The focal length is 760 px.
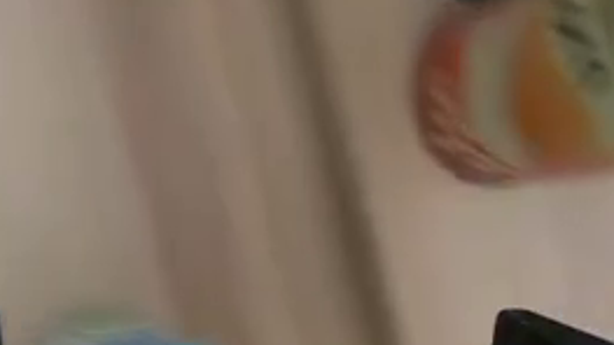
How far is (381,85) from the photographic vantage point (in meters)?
0.274

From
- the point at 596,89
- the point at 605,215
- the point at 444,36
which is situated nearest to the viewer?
the point at 596,89

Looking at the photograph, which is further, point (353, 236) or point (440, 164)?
point (353, 236)

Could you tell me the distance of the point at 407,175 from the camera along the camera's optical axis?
0.276 meters

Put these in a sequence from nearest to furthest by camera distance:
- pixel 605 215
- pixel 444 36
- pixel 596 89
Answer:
pixel 596 89, pixel 444 36, pixel 605 215

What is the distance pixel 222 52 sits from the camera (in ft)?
0.974

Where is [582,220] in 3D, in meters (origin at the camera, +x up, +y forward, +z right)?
(-0.019, 0.303, 0.102)

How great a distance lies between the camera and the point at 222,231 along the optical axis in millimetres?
289

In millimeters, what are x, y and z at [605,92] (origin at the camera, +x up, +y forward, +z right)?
(19, 193, 70)

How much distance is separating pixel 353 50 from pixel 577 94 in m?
0.090

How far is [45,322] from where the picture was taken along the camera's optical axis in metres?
0.260

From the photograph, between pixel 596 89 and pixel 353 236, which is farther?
pixel 353 236

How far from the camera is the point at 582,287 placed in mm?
301

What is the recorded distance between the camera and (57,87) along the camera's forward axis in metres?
0.270

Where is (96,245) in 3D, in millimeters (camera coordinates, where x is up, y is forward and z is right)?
(-27, 270, -78)

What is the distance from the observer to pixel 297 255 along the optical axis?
30.0 cm

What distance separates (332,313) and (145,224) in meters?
0.083

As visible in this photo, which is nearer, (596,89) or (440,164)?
(596,89)

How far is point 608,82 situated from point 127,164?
164mm

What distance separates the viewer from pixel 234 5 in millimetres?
301

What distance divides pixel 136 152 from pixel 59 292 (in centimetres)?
5.9

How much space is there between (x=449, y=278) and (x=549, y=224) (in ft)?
0.154
